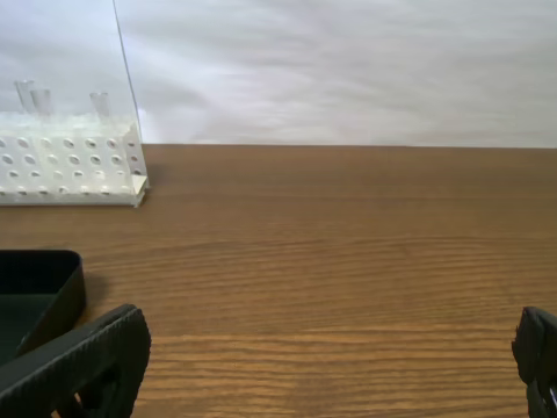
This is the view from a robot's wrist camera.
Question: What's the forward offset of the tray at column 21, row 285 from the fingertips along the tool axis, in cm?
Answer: approx. 14.6 centimetres

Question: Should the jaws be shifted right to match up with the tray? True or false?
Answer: false

